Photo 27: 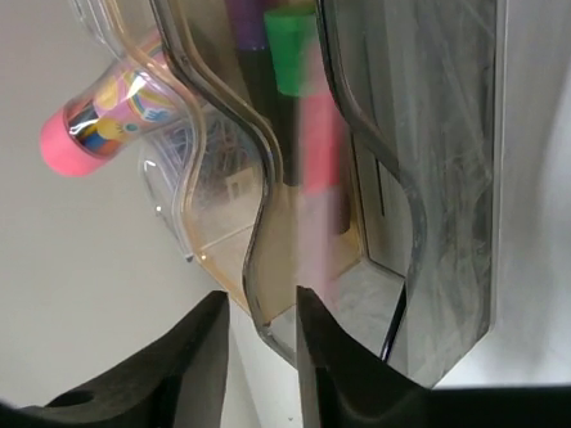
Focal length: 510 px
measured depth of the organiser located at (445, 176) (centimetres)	14.6
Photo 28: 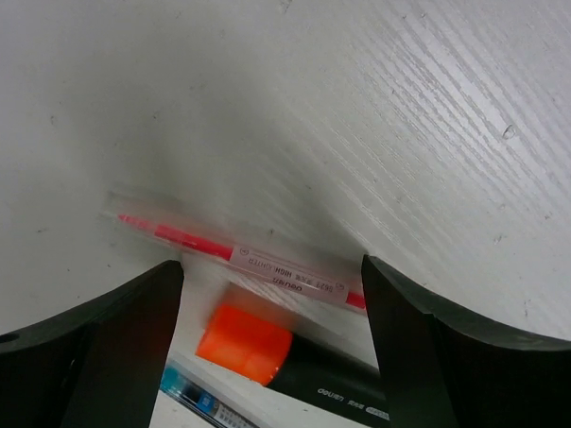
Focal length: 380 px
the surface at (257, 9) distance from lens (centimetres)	12.1
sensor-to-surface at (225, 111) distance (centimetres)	13.1
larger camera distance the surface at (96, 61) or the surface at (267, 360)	surface at (267, 360)
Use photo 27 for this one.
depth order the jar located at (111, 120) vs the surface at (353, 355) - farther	jar located at (111, 120)
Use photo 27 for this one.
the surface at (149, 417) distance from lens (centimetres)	6.4
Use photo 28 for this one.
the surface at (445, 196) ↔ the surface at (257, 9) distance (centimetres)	9.4
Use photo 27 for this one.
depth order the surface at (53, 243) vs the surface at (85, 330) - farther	surface at (85, 330)
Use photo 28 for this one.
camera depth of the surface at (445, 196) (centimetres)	14.0
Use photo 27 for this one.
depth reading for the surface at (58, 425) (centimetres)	4.1
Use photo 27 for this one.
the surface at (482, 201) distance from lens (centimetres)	16.4
